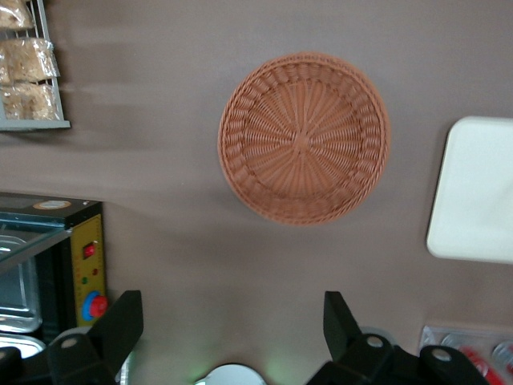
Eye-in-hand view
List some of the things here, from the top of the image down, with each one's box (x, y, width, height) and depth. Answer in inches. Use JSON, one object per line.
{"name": "gray rack", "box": [0, 0, 71, 132], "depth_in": 21.3}
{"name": "packaged bread", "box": [0, 38, 59, 45], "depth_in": 21.9}
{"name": "round wicker basket", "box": [218, 52, 172, 173], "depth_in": 22.8}
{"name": "packaged bread", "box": [2, 83, 57, 37], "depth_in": 22.3}
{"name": "white plastic tray", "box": [427, 116, 86, 147], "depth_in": 23.4}
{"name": "black toaster oven", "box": [0, 192, 107, 151], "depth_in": 20.8}
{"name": "clear plastic container", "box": [419, 326, 94, 59], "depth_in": 25.7}

